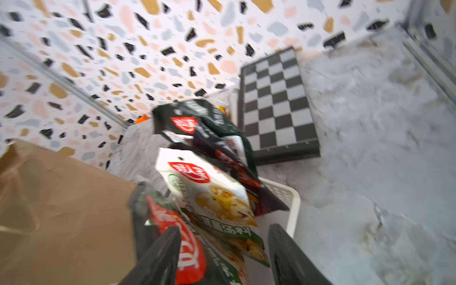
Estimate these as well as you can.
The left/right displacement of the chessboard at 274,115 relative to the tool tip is 12 centimeters right.
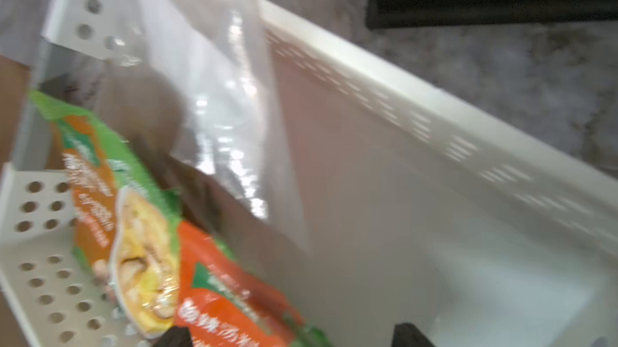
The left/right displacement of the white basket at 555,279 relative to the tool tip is 11 centimeters right.
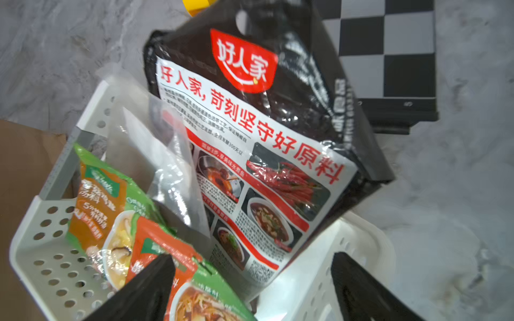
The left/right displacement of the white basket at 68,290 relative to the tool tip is 18 centimeters left.
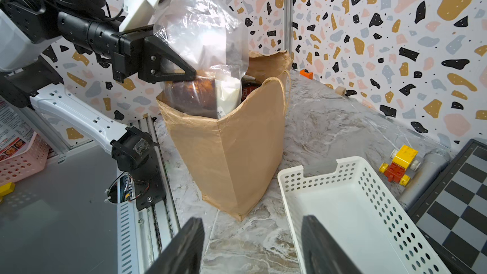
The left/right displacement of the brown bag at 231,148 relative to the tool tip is 4 centimeters left.
